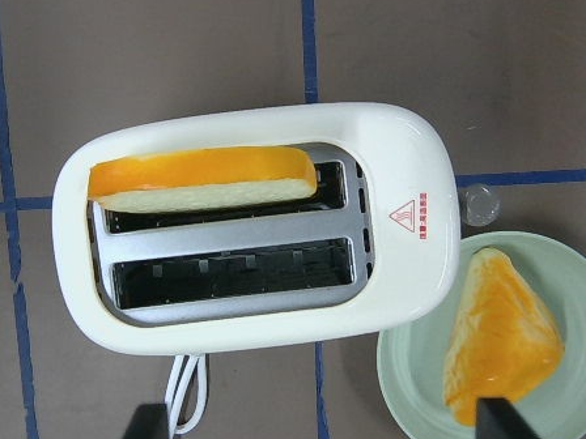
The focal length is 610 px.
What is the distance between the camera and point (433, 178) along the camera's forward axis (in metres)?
0.325

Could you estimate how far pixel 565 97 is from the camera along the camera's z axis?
486 mm

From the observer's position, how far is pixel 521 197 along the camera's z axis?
497 millimetres

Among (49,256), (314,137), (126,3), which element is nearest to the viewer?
(314,137)

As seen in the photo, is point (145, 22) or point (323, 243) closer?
point (323, 243)

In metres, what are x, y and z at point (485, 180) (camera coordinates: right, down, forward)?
(0.155, -0.031, 0.493)

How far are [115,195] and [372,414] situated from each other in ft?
1.118

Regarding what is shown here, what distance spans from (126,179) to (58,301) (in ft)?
0.946

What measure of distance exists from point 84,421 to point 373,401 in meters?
0.244

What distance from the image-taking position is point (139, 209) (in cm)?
32.0

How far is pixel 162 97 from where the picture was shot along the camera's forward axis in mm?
472

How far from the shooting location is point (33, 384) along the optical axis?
50.7 centimetres

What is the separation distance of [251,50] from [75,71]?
0.138 m

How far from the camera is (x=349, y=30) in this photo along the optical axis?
0.471 m

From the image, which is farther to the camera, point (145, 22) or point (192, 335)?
point (145, 22)

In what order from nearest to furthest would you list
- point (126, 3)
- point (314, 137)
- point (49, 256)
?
point (314, 137)
point (126, 3)
point (49, 256)

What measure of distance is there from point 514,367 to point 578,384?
0.087m

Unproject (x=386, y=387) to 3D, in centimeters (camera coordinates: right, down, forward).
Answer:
(7.4, 13.4, 49.1)

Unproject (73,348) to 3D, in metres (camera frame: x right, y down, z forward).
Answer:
(-0.182, 0.107, 0.503)

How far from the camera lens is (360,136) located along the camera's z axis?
32.2 cm

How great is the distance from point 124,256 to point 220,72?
20.1 cm

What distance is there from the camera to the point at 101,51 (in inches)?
18.29

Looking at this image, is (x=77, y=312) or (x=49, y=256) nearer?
(x=77, y=312)
